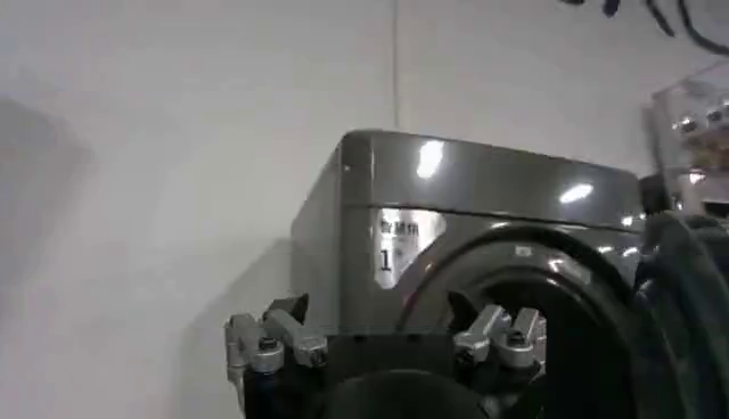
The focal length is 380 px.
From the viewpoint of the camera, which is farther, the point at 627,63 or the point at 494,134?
the point at 627,63

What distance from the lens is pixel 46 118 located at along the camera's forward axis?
1.24 m

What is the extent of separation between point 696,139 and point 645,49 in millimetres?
732

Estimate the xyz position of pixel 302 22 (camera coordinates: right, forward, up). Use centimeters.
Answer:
(-28.2, 167.4, 85.9)

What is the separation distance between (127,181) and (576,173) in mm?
1321

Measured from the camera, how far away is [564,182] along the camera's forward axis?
72.2cm

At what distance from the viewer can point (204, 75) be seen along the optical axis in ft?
4.77

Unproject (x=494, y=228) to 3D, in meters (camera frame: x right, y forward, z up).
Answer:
(0.222, 0.644, -0.024)

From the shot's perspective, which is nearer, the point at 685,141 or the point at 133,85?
the point at 133,85

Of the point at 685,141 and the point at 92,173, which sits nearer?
the point at 92,173

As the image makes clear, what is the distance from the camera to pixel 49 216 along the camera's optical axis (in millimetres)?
1153

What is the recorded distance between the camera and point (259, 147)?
1.44 metres

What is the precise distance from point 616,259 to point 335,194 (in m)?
0.55

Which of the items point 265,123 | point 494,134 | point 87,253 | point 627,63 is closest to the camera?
point 87,253

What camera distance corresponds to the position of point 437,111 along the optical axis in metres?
1.77

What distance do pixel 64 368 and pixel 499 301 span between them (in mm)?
1185

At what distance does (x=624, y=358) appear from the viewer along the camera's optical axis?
68.0 centimetres

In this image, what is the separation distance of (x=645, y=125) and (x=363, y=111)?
1761 mm

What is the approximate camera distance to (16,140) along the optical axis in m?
1.19

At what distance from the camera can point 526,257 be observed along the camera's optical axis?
671 mm

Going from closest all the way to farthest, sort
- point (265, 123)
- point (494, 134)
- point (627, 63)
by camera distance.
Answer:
1. point (265, 123)
2. point (494, 134)
3. point (627, 63)

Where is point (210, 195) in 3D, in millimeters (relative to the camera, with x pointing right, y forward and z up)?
(-547, 1322, 67)

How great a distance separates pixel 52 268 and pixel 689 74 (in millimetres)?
3566
